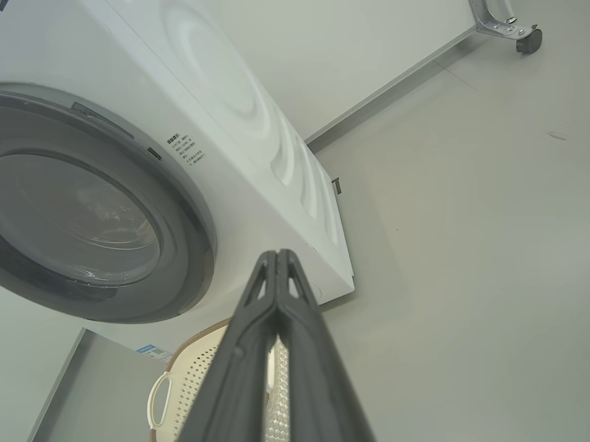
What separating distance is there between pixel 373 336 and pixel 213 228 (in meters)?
0.355

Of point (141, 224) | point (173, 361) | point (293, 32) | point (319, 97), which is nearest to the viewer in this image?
point (141, 224)

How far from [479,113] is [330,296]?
0.605 metres

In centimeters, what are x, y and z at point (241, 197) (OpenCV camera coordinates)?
(-8.2, -3.5, 45.7)

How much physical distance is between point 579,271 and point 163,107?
61.8 cm

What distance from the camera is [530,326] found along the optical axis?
443 mm

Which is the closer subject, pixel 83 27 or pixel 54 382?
pixel 83 27

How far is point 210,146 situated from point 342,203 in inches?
21.86

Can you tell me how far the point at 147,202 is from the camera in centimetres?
43.2

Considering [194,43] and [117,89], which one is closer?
[117,89]

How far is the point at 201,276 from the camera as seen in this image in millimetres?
508

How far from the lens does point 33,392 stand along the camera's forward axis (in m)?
1.079

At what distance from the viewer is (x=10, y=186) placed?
468 millimetres

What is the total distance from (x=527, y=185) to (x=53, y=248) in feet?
3.015

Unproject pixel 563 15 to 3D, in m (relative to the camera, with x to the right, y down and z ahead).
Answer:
(0.739, -0.565, 0.824)

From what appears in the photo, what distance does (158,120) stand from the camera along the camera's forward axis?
372 mm

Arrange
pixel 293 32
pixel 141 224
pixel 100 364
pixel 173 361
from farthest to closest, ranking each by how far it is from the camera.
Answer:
pixel 100 364 → pixel 293 32 → pixel 173 361 → pixel 141 224

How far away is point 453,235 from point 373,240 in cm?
17.3

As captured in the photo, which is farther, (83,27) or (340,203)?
(340,203)

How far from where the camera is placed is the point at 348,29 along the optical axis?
90.5cm

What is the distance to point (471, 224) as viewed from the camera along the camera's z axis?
0.604m

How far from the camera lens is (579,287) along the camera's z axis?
1.427 feet

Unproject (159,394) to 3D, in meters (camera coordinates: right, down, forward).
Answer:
(-0.277, 0.356, 0.605)
